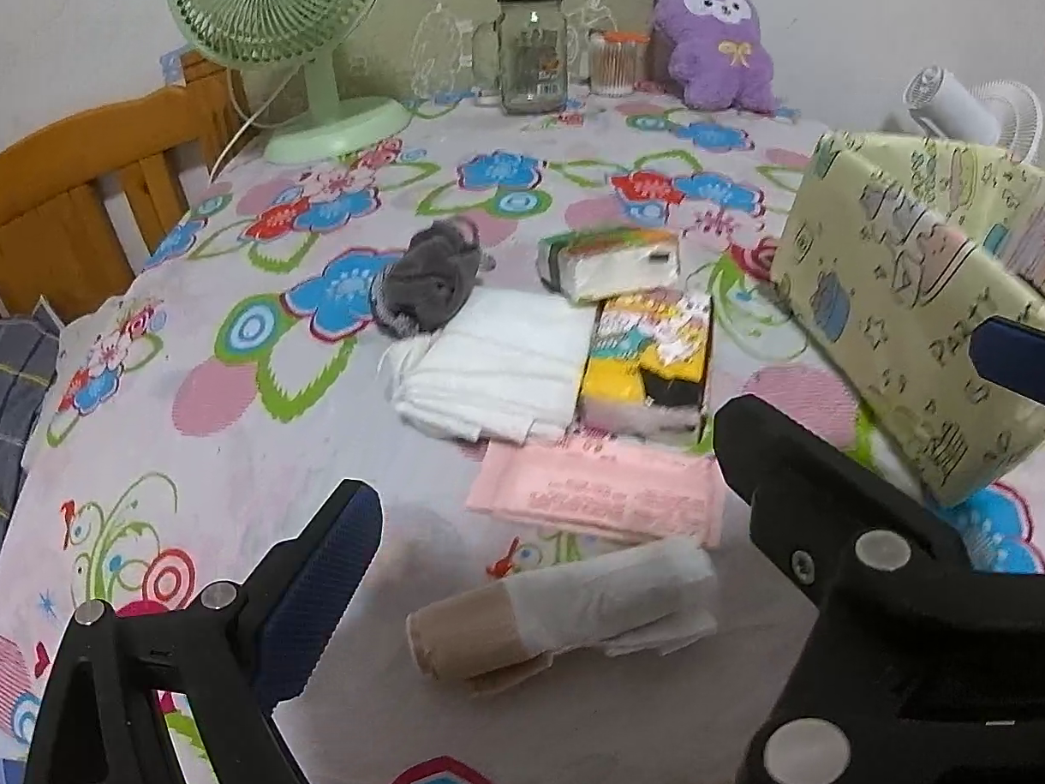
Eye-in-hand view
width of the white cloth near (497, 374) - 8.2 cm
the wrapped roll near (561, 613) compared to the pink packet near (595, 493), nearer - the wrapped roll
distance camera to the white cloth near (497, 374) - 20.1 cm
